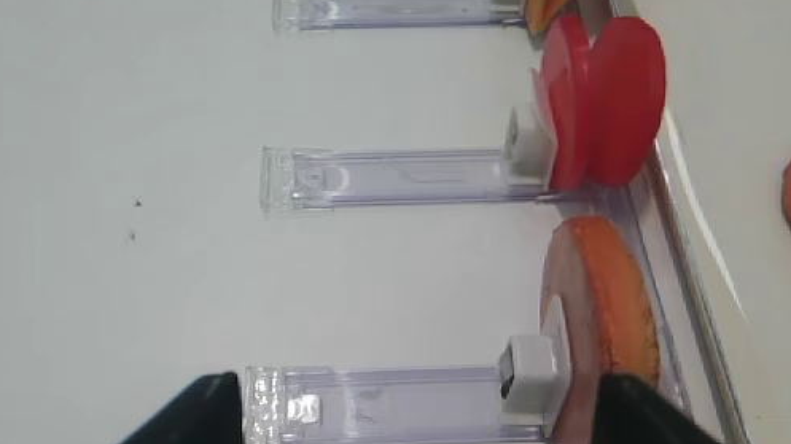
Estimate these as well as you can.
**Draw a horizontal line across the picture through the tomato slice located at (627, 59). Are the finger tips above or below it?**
In the picture, the finger tips are below the tomato slice located at (627, 59).

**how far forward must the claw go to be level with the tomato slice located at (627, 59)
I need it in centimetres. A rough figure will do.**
Roughly 25 cm ahead of the tips.

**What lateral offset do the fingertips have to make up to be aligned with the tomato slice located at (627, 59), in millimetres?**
Something like 98 mm right.

